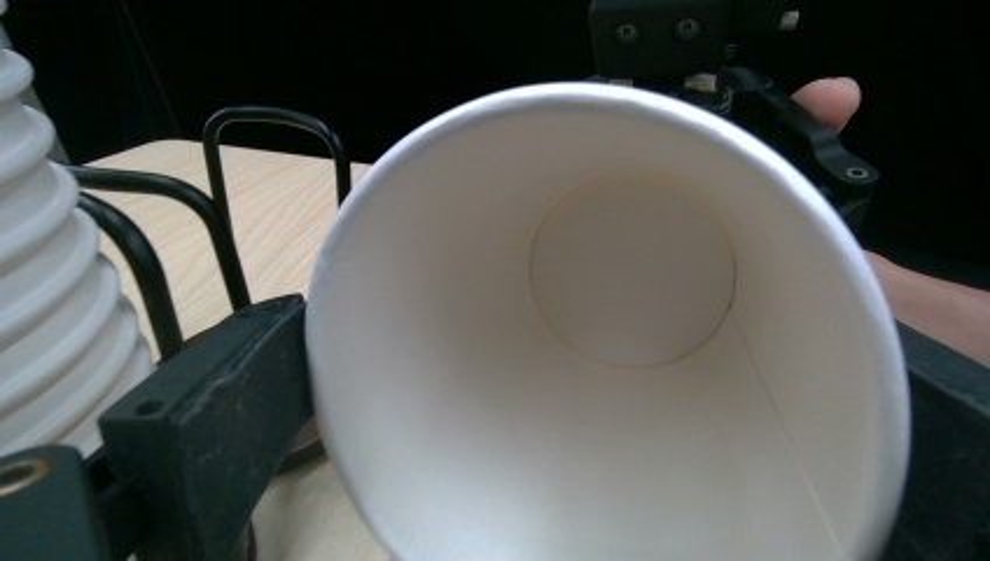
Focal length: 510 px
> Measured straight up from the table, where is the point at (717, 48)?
6.7 in
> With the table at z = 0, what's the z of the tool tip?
4.9 in
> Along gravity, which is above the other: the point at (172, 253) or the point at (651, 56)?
The point at (651, 56)
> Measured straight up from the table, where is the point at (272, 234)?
0.0 in
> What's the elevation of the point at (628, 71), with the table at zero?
6.3 in
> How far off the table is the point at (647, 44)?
6.7 in
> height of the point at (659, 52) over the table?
6.6 in
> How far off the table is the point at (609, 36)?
6.7 in
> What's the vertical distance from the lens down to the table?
7.4 in
